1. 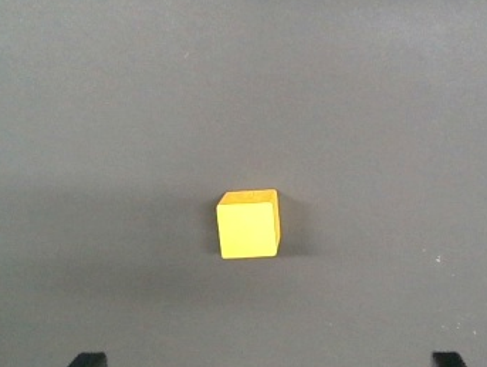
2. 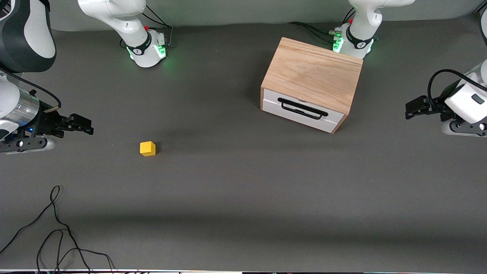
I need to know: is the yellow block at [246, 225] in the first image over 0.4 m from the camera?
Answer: Yes
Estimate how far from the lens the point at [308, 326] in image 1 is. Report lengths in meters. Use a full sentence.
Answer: From the look of it, the point at [308, 326] in image 1 is 0.558 m from the camera.
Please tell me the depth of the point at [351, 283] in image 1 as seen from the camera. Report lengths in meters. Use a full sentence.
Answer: The camera depth at the point at [351, 283] in image 1 is 0.542 m.
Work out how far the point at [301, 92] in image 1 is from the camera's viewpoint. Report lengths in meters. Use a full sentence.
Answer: The point at [301, 92] in image 1 appears at a camera distance of 0.507 m.
